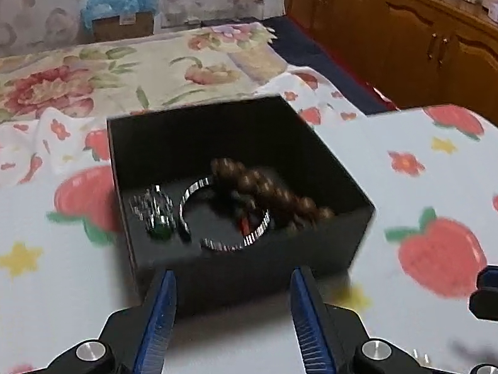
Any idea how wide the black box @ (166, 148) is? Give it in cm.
Approximately 15.1 cm

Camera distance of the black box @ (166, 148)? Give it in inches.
Approximately 10.8 in

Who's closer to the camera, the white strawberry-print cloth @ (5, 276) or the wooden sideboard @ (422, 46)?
The white strawberry-print cloth

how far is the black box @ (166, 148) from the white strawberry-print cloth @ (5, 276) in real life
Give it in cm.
Approximately 14.3 cm

